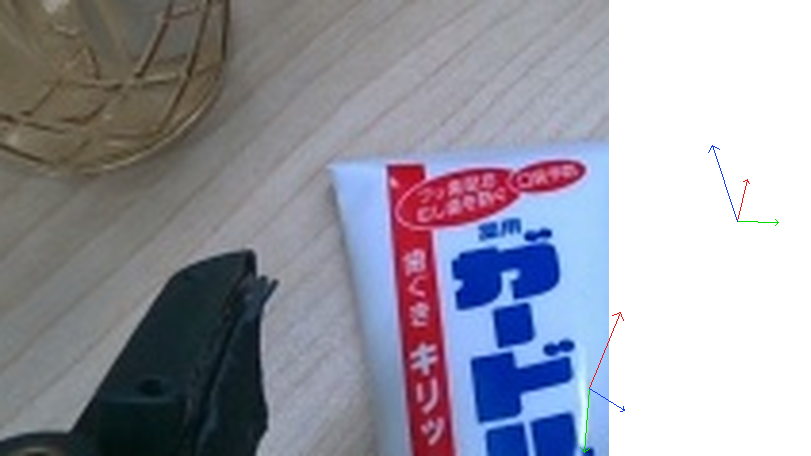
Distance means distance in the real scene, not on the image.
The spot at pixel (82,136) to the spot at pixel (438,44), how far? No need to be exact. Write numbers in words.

eight centimetres

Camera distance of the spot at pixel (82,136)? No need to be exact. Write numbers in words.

seventeen centimetres

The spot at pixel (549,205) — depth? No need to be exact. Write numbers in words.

sixteen centimetres

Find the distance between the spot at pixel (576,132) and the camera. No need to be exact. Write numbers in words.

eighteen centimetres

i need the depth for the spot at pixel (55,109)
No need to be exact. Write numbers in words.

sixteen centimetres

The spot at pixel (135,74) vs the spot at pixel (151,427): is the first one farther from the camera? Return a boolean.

true

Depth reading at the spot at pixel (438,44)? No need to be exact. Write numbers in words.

nineteen centimetres

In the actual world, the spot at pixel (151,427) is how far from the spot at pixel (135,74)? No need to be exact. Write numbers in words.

ten centimetres

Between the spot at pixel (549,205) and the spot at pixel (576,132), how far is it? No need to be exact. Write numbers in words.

three centimetres

